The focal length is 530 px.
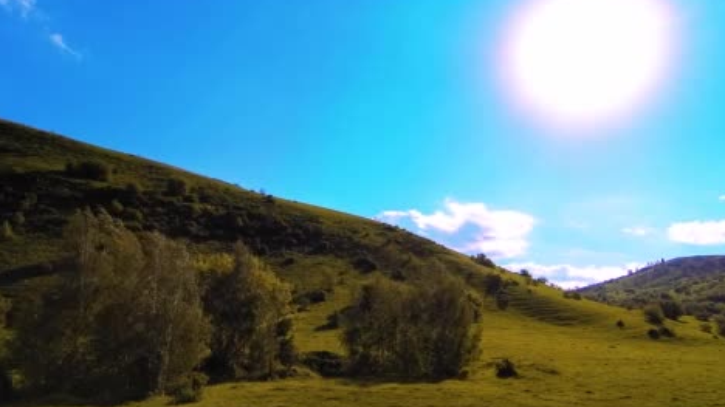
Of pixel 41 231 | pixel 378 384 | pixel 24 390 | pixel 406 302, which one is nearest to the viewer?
pixel 24 390

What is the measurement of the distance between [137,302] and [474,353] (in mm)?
32285

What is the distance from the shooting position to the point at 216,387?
39078mm

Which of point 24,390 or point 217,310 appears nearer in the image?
point 24,390

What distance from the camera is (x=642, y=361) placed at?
194 ft

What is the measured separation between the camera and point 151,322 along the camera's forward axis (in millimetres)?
34702

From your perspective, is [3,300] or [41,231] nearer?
[3,300]

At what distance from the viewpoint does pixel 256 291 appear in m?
45.7

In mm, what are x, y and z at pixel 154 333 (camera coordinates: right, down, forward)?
(-13366, 8385, 34577)

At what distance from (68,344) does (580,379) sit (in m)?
40.1

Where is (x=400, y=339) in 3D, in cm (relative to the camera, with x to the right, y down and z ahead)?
(368, 1303, 5029)

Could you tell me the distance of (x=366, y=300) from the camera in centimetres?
5234

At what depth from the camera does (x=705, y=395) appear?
39963 millimetres

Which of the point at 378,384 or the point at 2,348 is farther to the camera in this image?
the point at 378,384

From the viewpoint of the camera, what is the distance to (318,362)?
171ft

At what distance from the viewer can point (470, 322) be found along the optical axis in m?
51.8

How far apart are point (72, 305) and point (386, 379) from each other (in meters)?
25.2

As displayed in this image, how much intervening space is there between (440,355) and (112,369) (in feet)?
93.3

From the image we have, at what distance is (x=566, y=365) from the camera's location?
54.0 metres

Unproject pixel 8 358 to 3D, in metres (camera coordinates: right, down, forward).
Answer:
(-21.56, 9.46, 33.19)

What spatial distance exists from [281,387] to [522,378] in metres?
22.4

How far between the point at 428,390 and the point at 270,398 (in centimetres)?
1176

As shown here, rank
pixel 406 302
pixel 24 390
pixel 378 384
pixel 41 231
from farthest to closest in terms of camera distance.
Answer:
pixel 41 231
pixel 406 302
pixel 378 384
pixel 24 390
